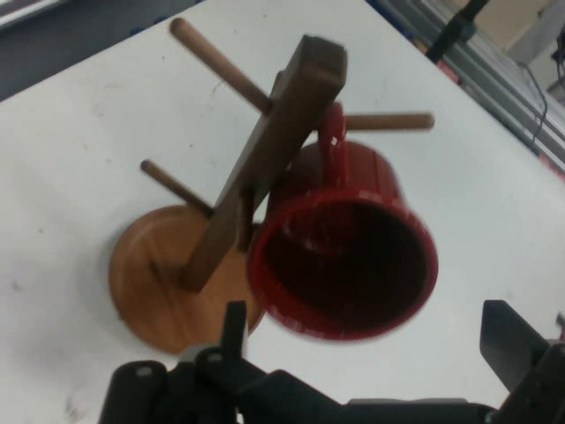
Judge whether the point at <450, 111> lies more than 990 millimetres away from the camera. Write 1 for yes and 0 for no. 0
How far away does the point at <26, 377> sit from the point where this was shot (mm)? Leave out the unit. 421
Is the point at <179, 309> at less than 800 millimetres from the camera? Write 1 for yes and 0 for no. 1
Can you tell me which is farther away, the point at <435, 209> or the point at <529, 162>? point at <529, 162>
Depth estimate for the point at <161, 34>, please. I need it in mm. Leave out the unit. 630
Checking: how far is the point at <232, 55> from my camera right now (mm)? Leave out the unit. 656
